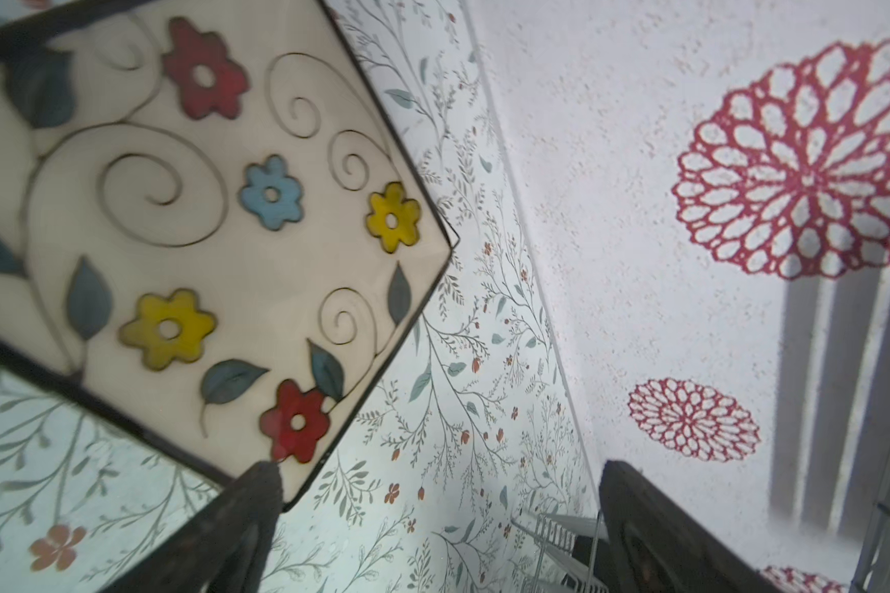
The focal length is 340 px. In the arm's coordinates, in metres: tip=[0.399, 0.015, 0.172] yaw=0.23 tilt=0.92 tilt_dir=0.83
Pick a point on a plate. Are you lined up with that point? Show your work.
Plate: pixel (218, 209)
Where the gripper would land if lowered straight down: (252, 387)
Gap right in the picture ≈ -0.016 m
Gap up in the picture ≈ 0.086 m
Picture right, in the arm's axes = (cos(yaw), sin(yaw)) = (cos(0.23), sin(0.23)) = (0.974, 0.228)
Picture up, in the arm's axes = (-sin(yaw), cos(yaw)) = (-0.228, 0.974)
Move = gap right * picture right + gap up * picture up = -0.016 * (0.974, 0.228) + 0.086 * (-0.228, 0.974) = (-0.035, 0.080) m
Target = tip + move = (0.399, 0.015) + (-0.035, 0.080) = (0.364, 0.095) m
Distance to move = sqrt((-0.035)^2 + 0.080^2) = 0.087 m
Lined up (within 0.02 m)? 0.087 >= 0.02, so no
